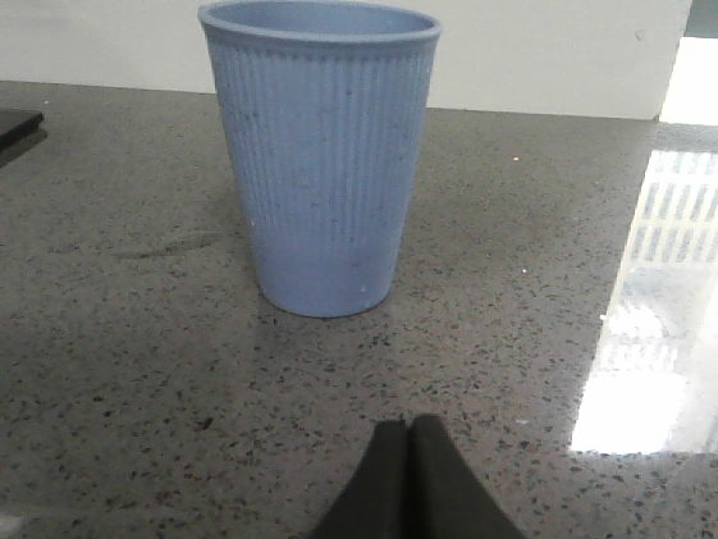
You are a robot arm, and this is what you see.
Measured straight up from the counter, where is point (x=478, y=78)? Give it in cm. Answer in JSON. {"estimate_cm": 2.4}
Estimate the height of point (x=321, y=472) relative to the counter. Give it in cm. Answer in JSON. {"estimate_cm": 0.0}
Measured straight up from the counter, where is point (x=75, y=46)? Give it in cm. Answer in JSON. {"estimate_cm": 2.9}
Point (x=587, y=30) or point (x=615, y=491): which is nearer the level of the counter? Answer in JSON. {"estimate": "point (x=615, y=491)"}
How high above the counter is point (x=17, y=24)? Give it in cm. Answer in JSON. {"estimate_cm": 4.4}
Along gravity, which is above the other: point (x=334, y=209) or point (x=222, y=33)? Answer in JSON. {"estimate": "point (x=222, y=33)"}
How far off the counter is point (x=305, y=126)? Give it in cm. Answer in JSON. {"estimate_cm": 8.3}
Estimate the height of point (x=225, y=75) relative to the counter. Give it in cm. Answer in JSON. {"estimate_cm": 9.3}
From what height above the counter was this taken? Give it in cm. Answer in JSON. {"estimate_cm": 14.2}
